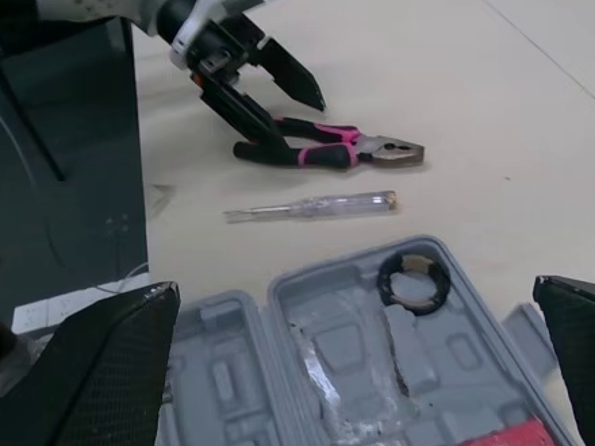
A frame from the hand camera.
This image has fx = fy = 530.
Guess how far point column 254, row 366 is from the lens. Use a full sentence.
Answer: Relative to the camera, point column 254, row 366 sits at a depth of 310 millimeters.
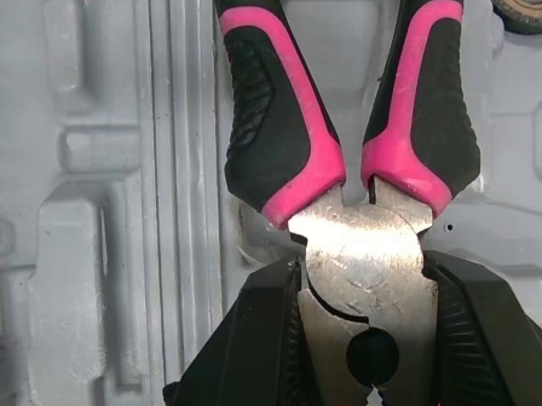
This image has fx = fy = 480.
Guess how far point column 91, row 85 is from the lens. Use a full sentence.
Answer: Relative to the camera, point column 91, row 85 sits at a depth of 141 millimeters.
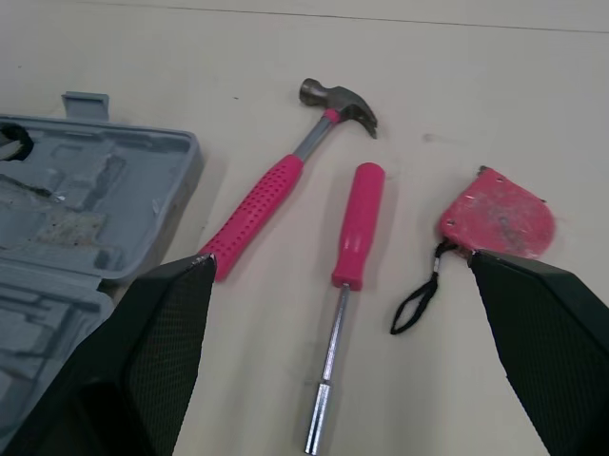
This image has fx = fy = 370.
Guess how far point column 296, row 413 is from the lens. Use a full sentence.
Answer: Relative to the camera, point column 296, row 413 sits at a depth of 195 millimeters.
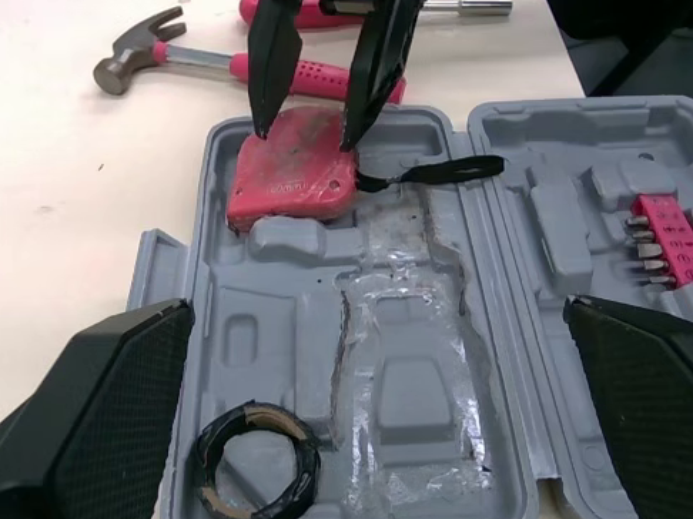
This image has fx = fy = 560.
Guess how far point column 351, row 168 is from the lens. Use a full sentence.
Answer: Relative to the camera, point column 351, row 168 sits at a depth of 262 millimeters.
